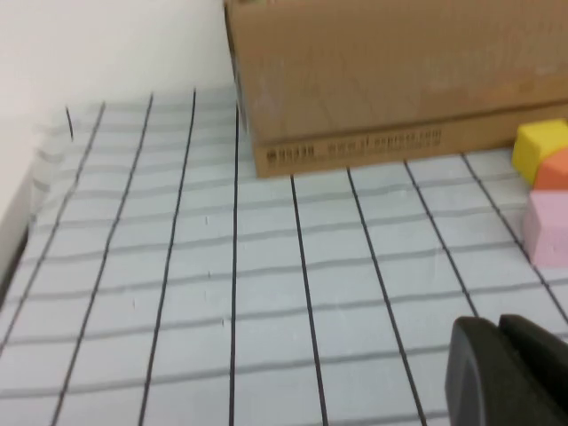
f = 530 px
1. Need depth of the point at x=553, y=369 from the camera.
Around 0.088 metres.
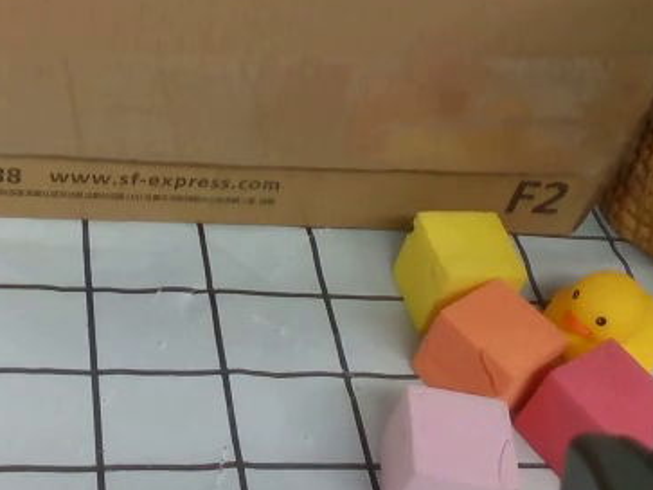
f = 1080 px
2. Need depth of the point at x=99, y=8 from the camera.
Around 0.369 metres.
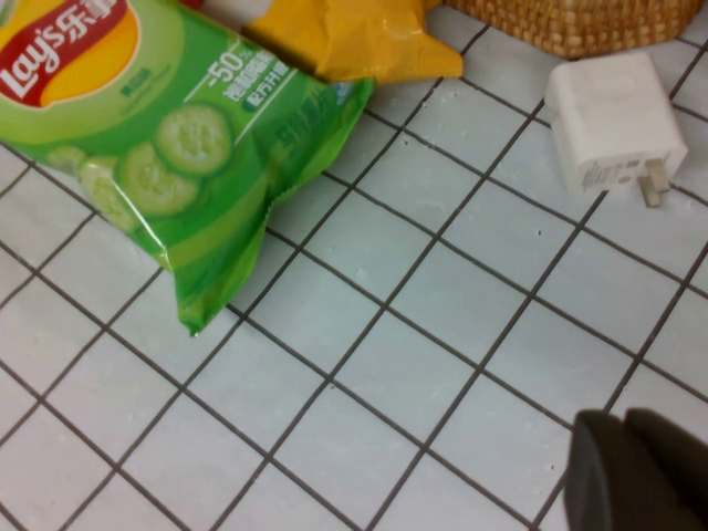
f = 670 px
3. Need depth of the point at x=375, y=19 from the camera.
Around 0.306 metres.
